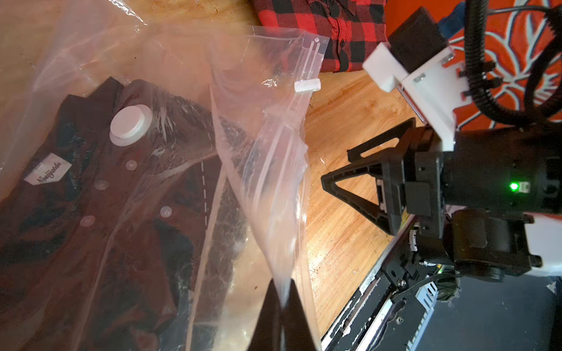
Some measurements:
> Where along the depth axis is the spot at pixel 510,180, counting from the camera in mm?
Around 140 millimeters
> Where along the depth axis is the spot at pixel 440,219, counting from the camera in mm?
Around 156 millimeters
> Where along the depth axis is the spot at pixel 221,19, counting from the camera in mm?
Around 370 millimeters
